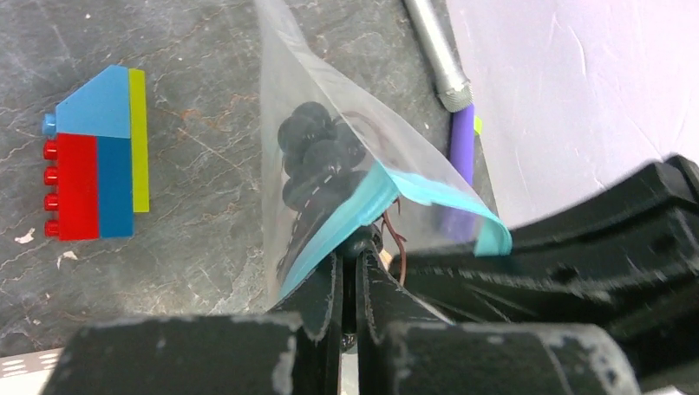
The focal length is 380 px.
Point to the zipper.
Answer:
(378, 195)

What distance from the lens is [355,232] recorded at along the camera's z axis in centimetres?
13.1

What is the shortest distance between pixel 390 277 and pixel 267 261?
0.257m

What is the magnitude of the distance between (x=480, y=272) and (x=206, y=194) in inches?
9.12

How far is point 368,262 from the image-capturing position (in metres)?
0.114

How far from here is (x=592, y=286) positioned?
0.429ft

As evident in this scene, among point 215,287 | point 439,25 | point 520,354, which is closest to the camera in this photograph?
point 520,354

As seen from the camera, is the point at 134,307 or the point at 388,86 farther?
the point at 388,86

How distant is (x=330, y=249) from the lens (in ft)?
0.412

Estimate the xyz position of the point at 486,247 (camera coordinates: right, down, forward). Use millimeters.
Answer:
(61, 22, 166)

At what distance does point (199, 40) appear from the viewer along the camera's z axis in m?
0.316

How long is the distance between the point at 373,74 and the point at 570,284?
14.95 inches

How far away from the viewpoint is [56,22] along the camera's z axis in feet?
0.820

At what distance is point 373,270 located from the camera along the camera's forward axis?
10.5 centimetres

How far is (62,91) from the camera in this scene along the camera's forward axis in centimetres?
24.9

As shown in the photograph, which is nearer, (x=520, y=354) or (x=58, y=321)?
(x=520, y=354)

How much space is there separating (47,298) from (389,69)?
41.8 cm

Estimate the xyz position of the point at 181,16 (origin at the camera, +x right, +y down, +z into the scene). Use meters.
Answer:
(-0.137, -0.147, 0.307)
